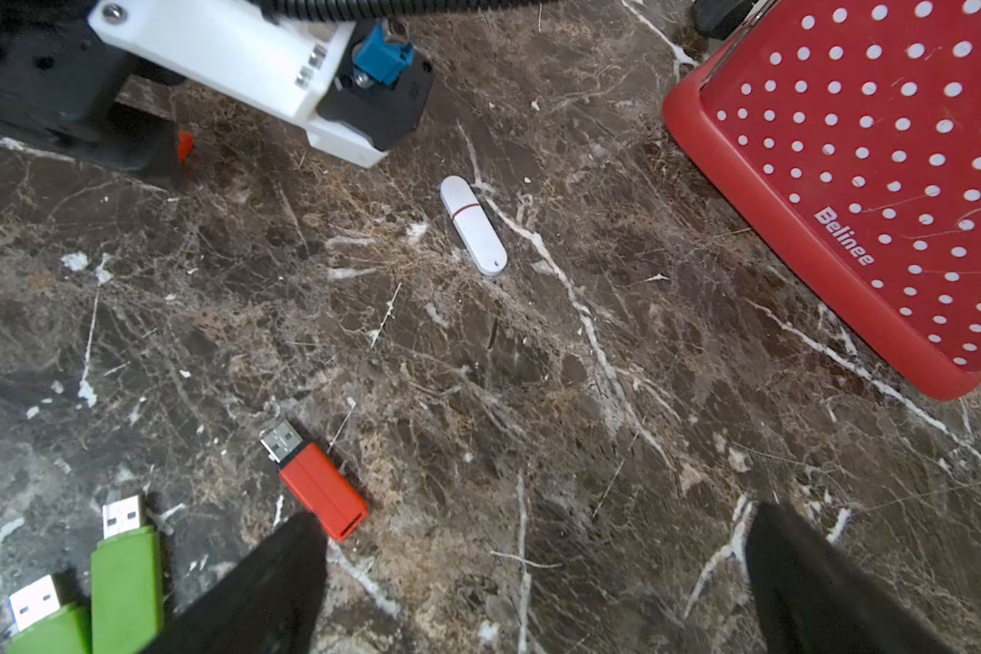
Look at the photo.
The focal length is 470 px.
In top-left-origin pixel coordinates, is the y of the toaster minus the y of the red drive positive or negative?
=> Negative.
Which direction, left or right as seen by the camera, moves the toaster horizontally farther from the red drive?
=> Right.
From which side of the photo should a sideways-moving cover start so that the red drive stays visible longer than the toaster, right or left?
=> Right.
